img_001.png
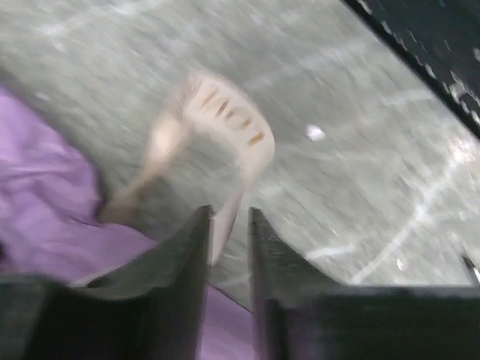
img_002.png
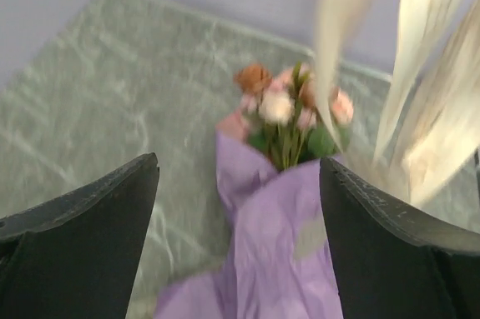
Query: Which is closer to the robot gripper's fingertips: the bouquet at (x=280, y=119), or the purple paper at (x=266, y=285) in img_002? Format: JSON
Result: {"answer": "purple paper"}
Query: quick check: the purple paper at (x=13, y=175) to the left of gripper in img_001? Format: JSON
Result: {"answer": true}
